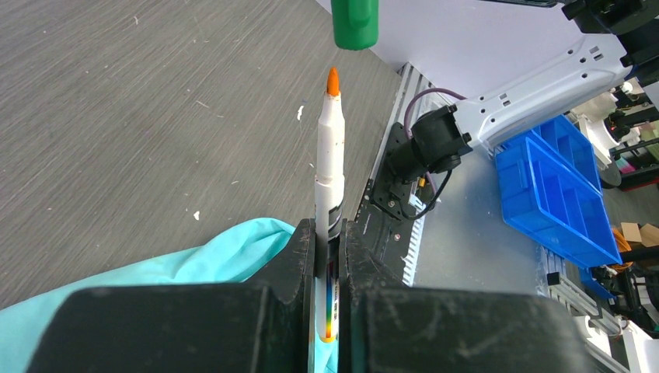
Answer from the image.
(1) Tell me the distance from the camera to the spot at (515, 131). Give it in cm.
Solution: 45.4 centimetres.
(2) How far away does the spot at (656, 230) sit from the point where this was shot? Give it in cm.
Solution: 328.7 centimetres.
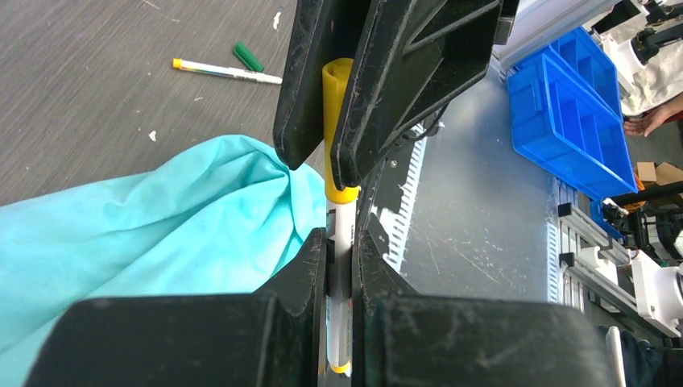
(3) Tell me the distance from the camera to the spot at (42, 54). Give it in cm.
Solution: 30.2 centimetres.
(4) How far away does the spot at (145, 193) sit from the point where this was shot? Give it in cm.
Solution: 29.2 centimetres.
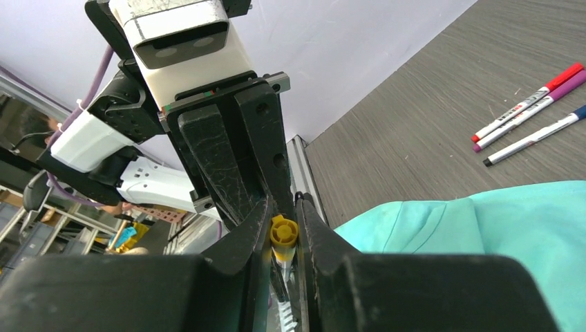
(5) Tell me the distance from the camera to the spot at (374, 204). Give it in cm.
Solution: 46.8 centimetres.
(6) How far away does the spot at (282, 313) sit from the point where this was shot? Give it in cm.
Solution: 47.5 centimetres.
